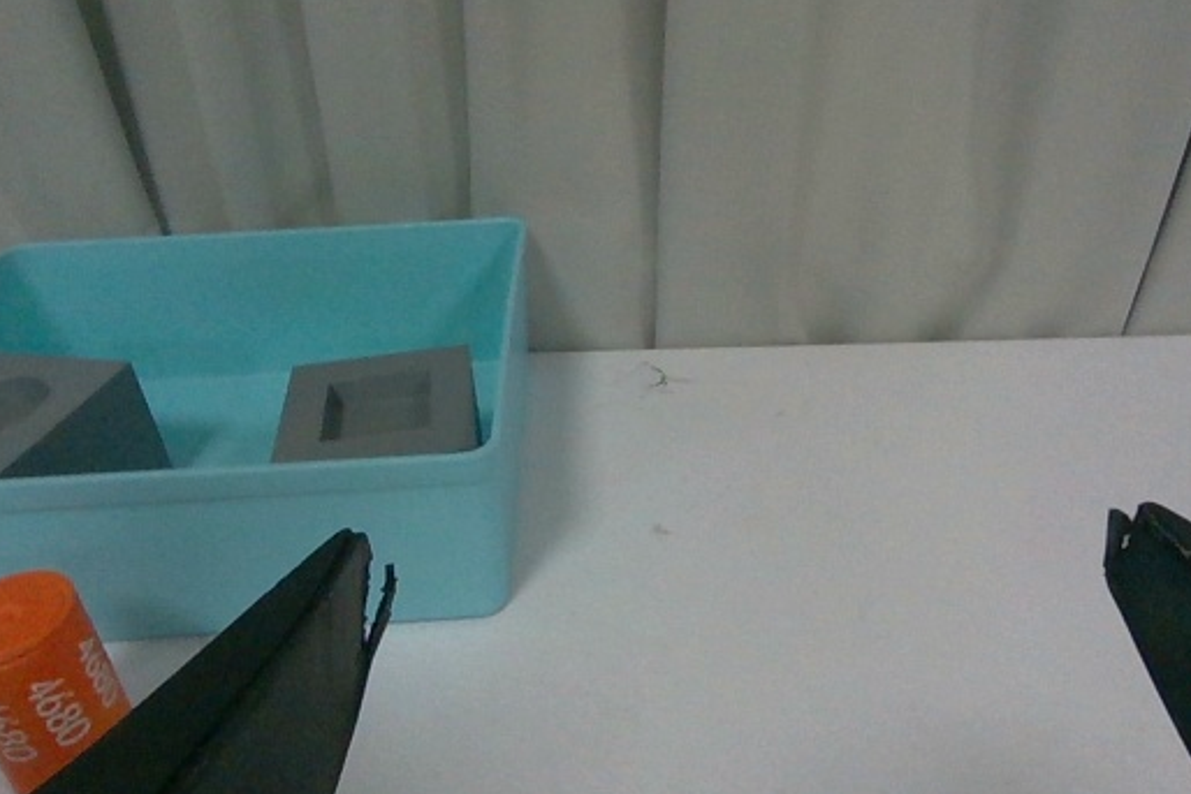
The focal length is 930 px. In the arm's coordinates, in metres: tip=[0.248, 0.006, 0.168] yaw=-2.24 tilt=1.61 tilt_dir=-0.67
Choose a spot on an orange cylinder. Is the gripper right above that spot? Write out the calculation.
Orange cylinder: at (19, 656)
Spot straight below the gripper: below the image
Offset right in the image ~ -0.225 m
Offset up in the image ~ 0.149 m
Image right, in the arm's axes = (cos(yaw), sin(yaw)) = (cos(-2.24), sin(-2.24)) = (-0.620, -0.784)
Image up, in the arm's axes = (-sin(yaw), cos(yaw)) = (0.784, -0.620)
Move = offset right * image right + offset up * image up = -0.225 * (-0.620, -0.784) + 0.149 * (0.784, -0.620) = (0.256, 0.084) m
Target = tip + move = (0.248, 0.006) + (0.256, 0.084) = (0.504, 0.090) m
Length of the move = sqrt(0.256**2 + 0.084**2) = 0.269 m
Lined up (within 0.02 m)? 0.269 >= 0.02, so no
